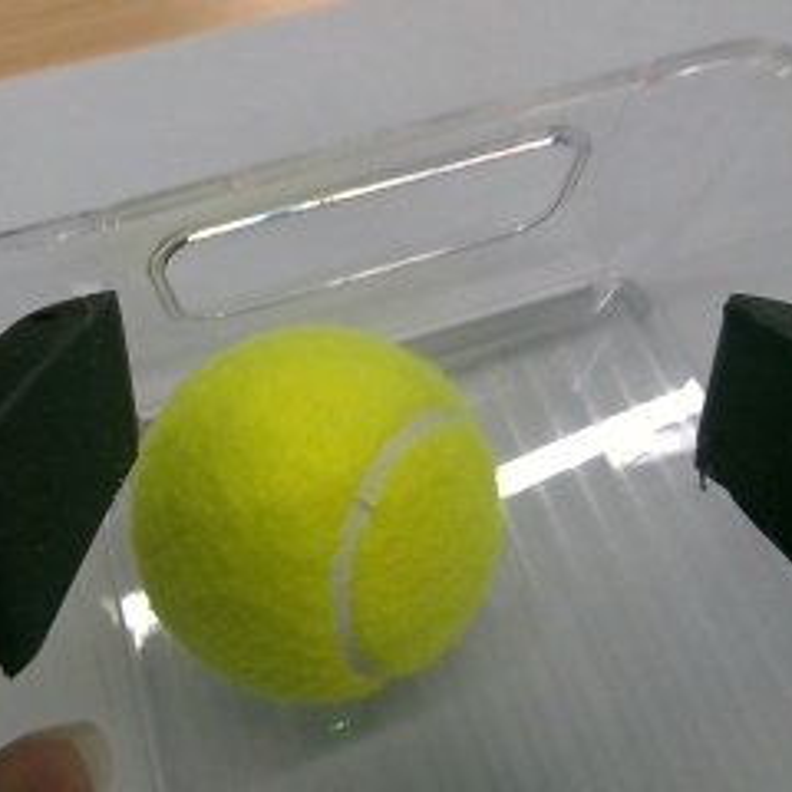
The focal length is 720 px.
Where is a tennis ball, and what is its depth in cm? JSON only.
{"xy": [318, 503], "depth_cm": 9.9}
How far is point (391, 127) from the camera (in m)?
0.217
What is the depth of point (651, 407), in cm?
17.4
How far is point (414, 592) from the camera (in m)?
0.107
